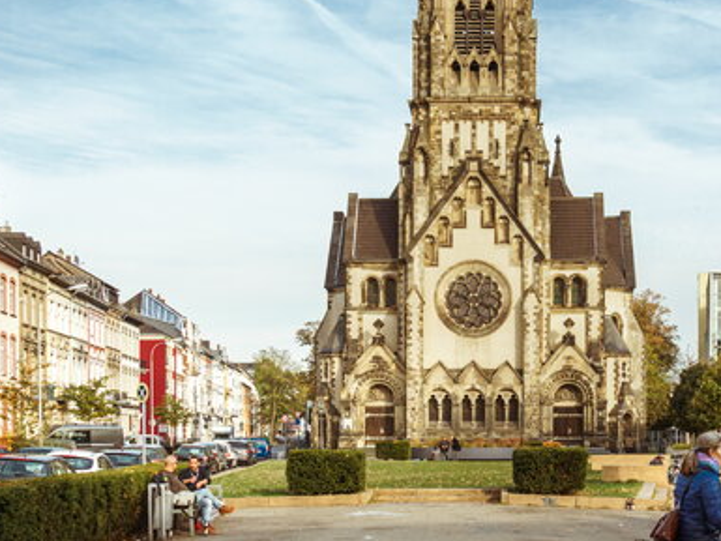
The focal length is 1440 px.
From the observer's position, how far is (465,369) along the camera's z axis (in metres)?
76.8

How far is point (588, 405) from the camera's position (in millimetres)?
76247

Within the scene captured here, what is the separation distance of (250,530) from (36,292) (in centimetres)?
5347

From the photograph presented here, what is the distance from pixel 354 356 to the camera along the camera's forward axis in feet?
257

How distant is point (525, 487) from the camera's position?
32.6 meters

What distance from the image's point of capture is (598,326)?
78206 millimetres

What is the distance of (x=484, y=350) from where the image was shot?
77197 mm

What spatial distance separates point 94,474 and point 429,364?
2293 inches

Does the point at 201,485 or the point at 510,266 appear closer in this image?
the point at 201,485

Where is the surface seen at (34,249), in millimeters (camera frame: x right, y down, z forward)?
(-17457, -1146, 79727)

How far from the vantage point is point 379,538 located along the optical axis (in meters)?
21.2

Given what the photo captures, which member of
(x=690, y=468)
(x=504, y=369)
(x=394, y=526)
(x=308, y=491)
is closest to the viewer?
(x=690, y=468)

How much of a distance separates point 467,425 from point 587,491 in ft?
133

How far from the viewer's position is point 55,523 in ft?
54.4

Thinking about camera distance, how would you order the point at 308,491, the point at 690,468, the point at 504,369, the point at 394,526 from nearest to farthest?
the point at 690,468
the point at 394,526
the point at 308,491
the point at 504,369

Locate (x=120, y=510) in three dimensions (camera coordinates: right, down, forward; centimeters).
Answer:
(-338, 340, 2109)

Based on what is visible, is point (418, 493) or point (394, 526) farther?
point (418, 493)

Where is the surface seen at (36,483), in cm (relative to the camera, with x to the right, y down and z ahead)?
(-353, 234, 1635)

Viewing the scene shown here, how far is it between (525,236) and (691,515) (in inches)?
2657

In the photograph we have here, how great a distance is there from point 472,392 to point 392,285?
783 cm

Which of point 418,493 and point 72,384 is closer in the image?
point 418,493

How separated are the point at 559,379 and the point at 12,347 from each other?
27.9m

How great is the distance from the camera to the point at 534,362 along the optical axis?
3004 inches
